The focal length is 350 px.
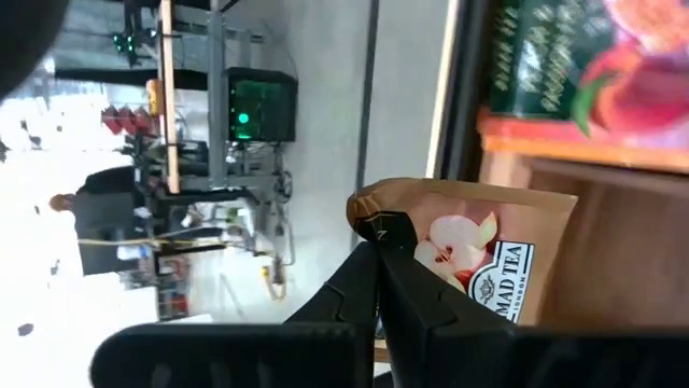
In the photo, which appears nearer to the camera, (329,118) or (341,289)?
(341,289)

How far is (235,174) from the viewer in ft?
9.181

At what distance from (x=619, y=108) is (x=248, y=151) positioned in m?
2.888

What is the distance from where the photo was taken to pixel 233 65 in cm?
283.0

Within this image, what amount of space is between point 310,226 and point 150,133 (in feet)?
4.597

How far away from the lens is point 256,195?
3223mm

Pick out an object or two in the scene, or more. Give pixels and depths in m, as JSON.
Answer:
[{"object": "pale tea packet", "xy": [480, 253], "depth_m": 0.108}]

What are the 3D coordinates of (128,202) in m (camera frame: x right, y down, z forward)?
(-1.719, 0.035, 2.731)

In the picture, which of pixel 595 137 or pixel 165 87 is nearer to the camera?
pixel 595 137

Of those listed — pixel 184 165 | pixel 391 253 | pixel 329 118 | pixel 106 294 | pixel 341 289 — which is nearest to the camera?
pixel 341 289

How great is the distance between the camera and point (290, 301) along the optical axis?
2851mm

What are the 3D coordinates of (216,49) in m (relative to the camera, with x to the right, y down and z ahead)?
(-0.900, -1.030, 2.407)

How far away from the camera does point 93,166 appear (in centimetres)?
312.0

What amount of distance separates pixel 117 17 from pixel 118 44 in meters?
0.196

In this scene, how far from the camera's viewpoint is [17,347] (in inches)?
130.95

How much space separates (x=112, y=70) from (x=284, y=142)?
148.5cm

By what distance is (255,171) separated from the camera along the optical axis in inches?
116.51

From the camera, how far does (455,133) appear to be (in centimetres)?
20.3
